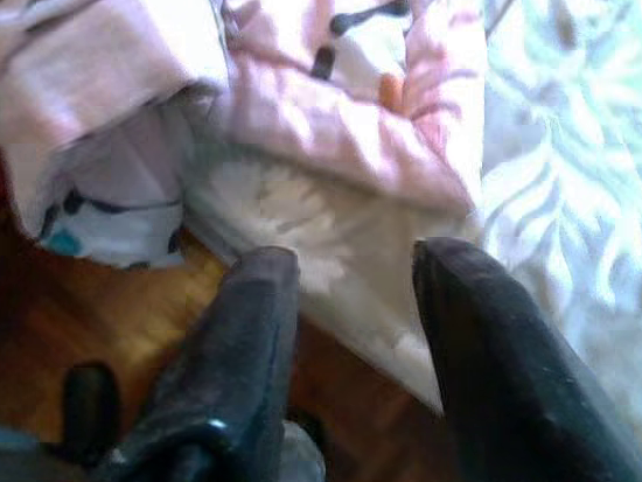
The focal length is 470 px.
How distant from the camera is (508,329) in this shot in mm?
64

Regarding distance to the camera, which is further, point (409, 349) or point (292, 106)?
point (409, 349)

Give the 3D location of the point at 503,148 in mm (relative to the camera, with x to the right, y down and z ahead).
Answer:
(104, -52, 261)

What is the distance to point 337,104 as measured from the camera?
24.7 centimetres

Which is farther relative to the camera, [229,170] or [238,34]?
[229,170]

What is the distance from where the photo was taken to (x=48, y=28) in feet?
0.57

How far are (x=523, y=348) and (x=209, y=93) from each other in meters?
0.18

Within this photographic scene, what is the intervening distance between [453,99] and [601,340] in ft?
0.52

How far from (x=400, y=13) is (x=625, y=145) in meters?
0.15

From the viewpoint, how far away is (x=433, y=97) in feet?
0.81

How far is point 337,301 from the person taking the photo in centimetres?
29.0

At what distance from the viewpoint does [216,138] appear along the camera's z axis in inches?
10.74

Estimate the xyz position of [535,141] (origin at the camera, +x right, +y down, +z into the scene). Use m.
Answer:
(0.123, -0.057, 0.263)

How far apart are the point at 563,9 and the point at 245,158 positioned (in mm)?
213

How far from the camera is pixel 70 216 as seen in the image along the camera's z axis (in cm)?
29.2

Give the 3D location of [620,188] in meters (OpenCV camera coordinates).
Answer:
(0.175, -0.031, 0.266)

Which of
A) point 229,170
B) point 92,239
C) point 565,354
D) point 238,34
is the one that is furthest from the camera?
point 92,239

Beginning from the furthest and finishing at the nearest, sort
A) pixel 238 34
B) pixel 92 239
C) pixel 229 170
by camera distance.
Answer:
pixel 92 239, pixel 229 170, pixel 238 34

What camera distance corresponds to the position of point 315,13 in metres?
0.25

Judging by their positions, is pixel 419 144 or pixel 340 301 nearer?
pixel 419 144

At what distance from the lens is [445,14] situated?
25.6 cm

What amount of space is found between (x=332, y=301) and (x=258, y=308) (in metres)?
0.22

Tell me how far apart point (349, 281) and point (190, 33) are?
0.528ft
